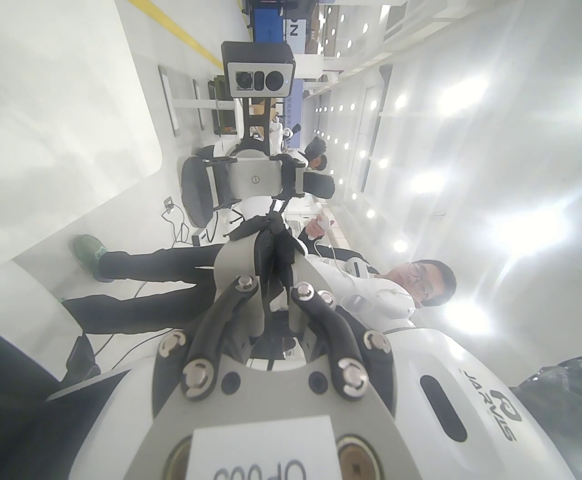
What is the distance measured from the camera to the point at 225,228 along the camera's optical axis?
11.437 ft

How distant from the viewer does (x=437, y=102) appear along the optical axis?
3917 millimetres

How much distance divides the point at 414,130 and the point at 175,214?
5.052 m

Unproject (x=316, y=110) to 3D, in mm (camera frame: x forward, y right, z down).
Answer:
(6608, 1198, -4166)

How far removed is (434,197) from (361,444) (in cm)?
505.1

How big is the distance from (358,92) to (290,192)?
7365 millimetres

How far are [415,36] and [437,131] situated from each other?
1.989m

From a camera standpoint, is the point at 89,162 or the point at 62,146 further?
the point at 89,162

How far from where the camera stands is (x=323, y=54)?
5529mm

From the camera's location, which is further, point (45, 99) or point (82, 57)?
point (82, 57)

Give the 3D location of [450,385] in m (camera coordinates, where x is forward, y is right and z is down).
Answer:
(0.280, 0.235, 0.203)

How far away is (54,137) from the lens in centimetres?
27.9

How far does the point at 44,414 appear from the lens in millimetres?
447

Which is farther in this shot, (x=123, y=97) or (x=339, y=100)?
(x=339, y=100)

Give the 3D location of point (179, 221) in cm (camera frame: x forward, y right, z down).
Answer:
(199.7, -99.1, -17.1)

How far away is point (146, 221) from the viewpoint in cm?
151.3

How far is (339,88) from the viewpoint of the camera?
6.271m

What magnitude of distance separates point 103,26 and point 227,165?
1.386ft

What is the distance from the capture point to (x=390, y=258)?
193.26 inches

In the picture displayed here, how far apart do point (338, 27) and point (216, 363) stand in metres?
7.595

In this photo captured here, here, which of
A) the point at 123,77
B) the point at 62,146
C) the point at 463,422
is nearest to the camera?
the point at 463,422

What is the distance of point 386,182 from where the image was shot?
5066mm

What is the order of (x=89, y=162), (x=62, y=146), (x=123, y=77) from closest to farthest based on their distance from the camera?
(x=62, y=146)
(x=89, y=162)
(x=123, y=77)
